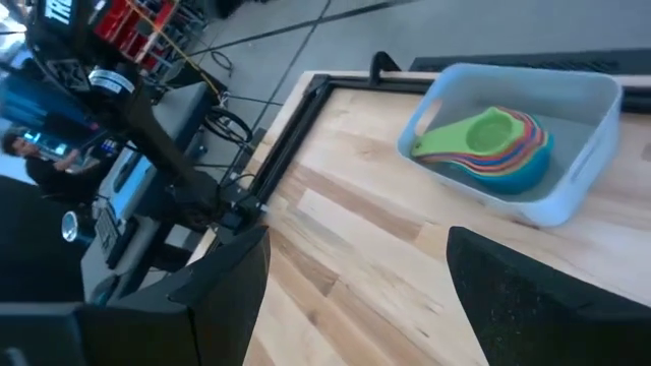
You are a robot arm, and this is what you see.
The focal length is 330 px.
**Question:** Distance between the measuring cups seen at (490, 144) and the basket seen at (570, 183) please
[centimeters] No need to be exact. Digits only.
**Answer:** 8

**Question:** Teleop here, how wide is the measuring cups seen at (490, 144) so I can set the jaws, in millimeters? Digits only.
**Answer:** 79

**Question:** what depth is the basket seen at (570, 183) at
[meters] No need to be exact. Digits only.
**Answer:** 0.29

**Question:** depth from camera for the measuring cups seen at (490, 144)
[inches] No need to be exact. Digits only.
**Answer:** 14

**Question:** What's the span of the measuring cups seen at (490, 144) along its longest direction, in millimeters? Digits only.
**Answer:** 117

